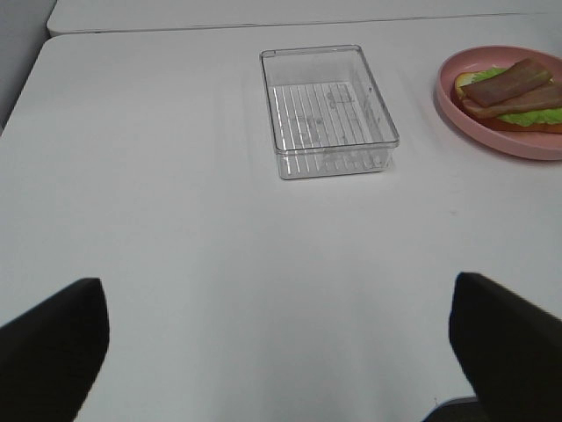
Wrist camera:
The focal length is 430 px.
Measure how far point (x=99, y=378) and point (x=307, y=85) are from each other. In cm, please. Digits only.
42.7
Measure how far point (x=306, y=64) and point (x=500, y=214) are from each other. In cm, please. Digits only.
30.0
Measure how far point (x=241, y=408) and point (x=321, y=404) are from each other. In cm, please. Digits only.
6.1
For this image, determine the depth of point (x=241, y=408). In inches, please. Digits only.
13.0
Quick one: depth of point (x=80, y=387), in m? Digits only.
0.105
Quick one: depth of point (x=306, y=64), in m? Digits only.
0.578
